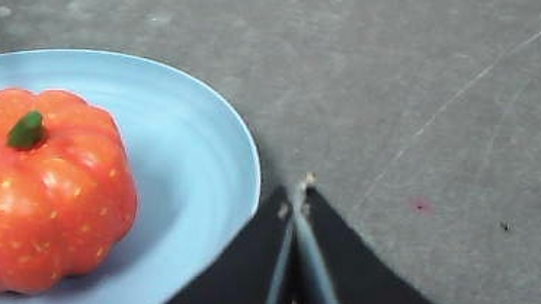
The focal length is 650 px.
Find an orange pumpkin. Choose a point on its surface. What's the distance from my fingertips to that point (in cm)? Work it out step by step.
Where the fingertips would meet: pixel (294, 203), depth ≈ 13.4 cm
Orange pumpkin: pixel (23, 198), depth ≈ 21.8 cm
Ahead = object depth - fingertip depth = 21.8 - 13.4 = 8.4 cm
Right of the fingertips ≈ -9.0 cm
Down from the fingertips ≈ 1.4 cm
Straight-line distance = √(ahead² + right² + down²) = √(8.4² + (-9.0)² + 1.4²) = 12.4 cm
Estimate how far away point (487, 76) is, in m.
0.38
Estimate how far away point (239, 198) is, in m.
0.28
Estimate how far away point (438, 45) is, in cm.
41.0
